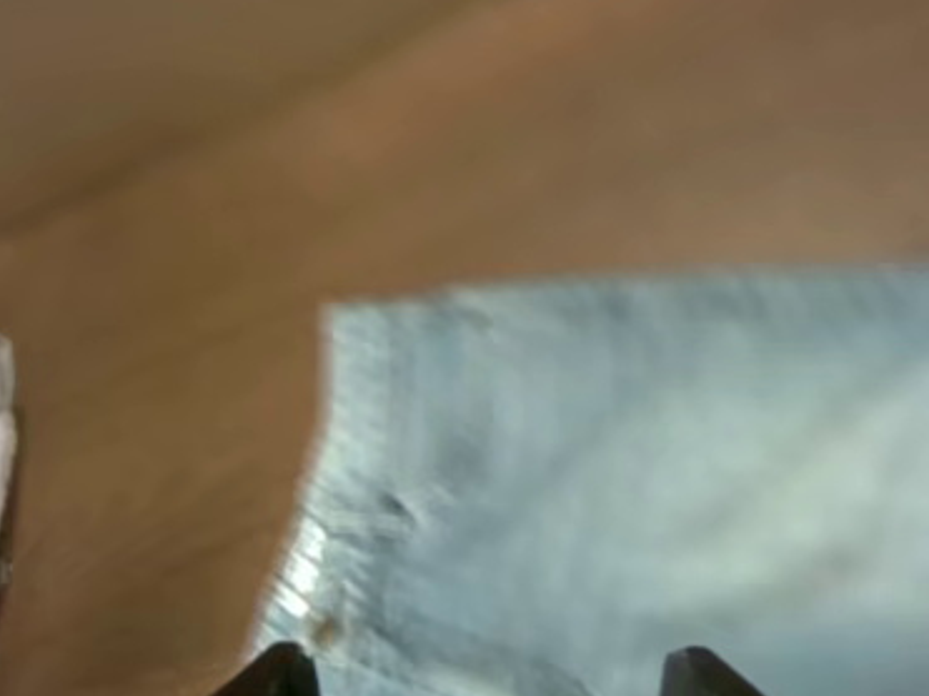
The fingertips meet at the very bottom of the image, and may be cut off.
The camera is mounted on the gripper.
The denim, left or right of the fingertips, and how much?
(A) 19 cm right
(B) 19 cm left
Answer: A
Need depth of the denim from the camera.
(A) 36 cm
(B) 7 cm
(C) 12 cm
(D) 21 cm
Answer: A
